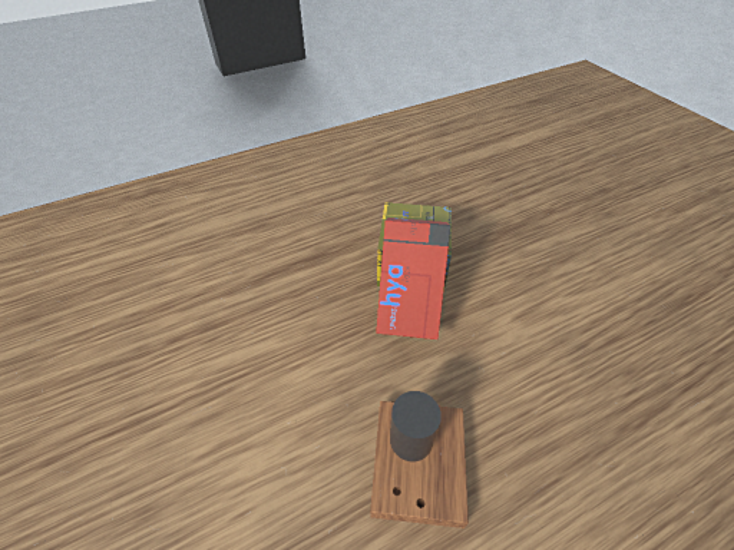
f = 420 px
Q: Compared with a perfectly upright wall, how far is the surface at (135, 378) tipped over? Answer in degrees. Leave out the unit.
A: 90
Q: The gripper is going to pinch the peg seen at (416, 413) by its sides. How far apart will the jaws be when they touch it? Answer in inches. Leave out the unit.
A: 1
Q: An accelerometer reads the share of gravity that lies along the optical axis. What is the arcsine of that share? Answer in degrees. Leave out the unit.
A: 49
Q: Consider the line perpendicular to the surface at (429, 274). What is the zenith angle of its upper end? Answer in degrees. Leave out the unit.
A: 52
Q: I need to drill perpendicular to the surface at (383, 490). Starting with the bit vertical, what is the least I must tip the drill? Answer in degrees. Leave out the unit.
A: 0
